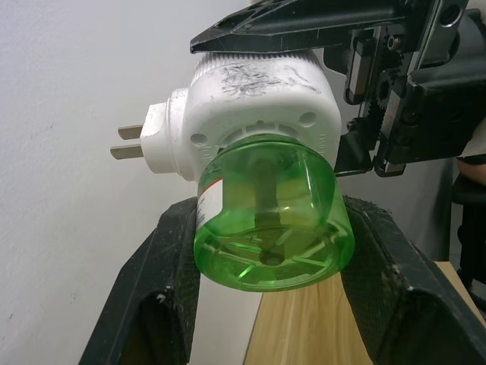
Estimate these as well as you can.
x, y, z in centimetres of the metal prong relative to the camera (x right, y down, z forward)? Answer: -3.9, -1.1, 10.5
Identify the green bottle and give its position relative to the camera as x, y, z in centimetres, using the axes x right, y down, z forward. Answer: 0.7, 1.1, 6.8
